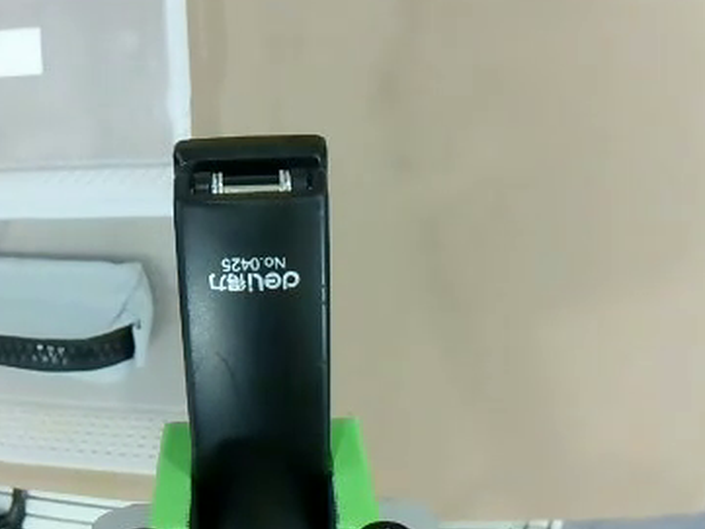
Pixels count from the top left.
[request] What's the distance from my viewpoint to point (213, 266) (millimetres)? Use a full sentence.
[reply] Relative to the camera, point (213, 266) sits at a depth of 114mm.
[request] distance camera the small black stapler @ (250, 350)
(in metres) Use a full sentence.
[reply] From where the picture was taken, the small black stapler @ (250, 350) is about 0.118m away.
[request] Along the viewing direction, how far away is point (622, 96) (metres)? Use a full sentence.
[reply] The range from the camera to point (622, 96) is 0.490m.
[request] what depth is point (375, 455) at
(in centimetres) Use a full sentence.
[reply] From the viewpoint of this photo, point (375, 455) is 59.2cm away.
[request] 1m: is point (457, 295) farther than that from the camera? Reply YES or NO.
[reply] NO.
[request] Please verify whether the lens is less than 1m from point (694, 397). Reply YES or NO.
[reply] YES.
